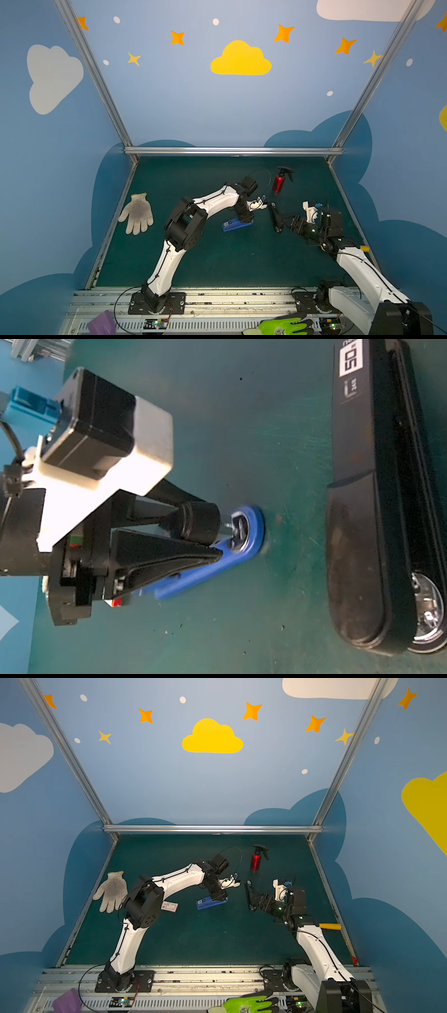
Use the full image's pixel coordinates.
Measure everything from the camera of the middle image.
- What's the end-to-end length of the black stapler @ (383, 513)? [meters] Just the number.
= 0.139
